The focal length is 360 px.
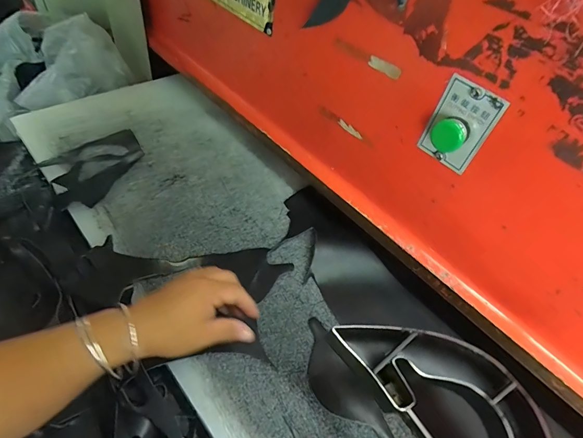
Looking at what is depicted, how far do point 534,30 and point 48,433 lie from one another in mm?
584

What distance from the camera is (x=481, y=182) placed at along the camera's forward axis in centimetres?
38.8

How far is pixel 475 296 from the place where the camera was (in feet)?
1.46

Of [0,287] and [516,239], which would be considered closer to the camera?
[516,239]

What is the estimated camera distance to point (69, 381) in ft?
0.99

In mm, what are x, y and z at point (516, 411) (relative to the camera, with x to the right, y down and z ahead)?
(250, 214, 397)

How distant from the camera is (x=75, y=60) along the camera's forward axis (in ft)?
2.06

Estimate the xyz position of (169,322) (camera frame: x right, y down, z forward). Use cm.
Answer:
(-11.4, 9.6, 33.2)

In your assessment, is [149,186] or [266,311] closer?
[266,311]

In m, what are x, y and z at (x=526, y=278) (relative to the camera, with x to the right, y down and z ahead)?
(0.261, 0.066, 0.396)

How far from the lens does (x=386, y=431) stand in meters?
0.40

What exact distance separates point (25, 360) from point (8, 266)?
238mm

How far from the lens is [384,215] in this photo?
50.0 centimetres

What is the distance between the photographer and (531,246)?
1.235 feet

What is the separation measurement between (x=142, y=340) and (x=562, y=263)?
0.41m

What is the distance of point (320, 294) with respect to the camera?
19.48 inches

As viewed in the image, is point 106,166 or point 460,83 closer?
point 460,83

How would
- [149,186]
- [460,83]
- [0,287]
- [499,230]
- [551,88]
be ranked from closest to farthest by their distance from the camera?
[551,88], [460,83], [499,230], [0,287], [149,186]

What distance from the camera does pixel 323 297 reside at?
492 mm

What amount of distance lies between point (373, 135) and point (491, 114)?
0.15 m

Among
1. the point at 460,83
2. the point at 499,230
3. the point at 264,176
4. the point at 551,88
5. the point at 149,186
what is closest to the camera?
the point at 551,88

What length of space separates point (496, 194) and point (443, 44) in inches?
6.50

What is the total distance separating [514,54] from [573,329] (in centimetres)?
29.0
